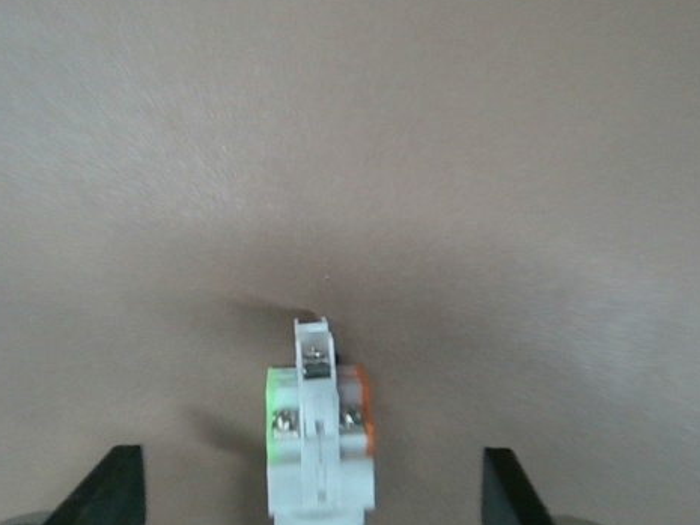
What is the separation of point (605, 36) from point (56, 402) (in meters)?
0.217

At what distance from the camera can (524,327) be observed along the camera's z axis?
20.0 centimetres

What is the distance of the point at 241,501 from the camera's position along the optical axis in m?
0.193

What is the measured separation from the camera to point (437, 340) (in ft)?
0.646

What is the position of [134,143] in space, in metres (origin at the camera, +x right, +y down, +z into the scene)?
(-0.067, -0.037, 0.181)

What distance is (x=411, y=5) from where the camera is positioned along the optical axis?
0.188m

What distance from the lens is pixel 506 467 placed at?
0.138 m

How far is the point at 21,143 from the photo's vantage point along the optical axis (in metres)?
0.177

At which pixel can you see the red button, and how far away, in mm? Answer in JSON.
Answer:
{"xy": [316, 477], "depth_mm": 160}

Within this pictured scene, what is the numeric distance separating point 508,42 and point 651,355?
120 mm

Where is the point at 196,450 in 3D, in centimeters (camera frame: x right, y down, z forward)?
(-5.0, 6.1, 19.0)

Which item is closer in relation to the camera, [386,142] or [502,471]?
[502,471]

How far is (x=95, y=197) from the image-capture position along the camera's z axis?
18.1 cm

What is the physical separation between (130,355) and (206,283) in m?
0.034

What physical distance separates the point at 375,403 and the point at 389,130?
91mm

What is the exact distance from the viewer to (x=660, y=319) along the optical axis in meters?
0.206

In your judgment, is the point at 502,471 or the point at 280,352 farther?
the point at 280,352
